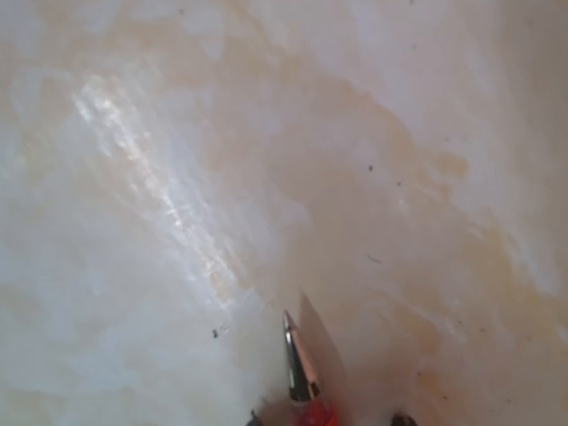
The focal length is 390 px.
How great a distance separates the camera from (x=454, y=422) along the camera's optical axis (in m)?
0.090

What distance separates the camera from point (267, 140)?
3.03 inches

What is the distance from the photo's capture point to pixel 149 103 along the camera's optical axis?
0.078 metres

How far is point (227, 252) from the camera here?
0.085 meters

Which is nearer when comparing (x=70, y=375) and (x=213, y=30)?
(x=213, y=30)

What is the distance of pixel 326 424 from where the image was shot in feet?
0.285

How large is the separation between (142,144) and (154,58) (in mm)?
16

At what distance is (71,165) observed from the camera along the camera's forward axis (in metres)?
0.085

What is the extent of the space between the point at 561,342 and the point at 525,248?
0.96 inches

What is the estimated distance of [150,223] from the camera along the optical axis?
0.282 ft

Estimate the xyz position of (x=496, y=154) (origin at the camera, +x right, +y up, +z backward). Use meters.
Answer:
(0.042, 0.011, -0.071)

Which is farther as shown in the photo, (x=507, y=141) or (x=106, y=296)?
(x=106, y=296)

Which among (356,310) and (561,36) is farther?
(356,310)

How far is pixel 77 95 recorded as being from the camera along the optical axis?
80 mm

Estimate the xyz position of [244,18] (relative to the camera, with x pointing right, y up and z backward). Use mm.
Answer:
(-7, 33, -71)

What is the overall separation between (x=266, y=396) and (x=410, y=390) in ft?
0.115

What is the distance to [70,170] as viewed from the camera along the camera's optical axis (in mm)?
85

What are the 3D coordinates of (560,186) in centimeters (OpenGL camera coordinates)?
(5.5, 0.5, -7.1)

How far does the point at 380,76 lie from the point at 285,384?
0.227 ft

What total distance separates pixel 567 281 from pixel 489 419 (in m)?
0.038
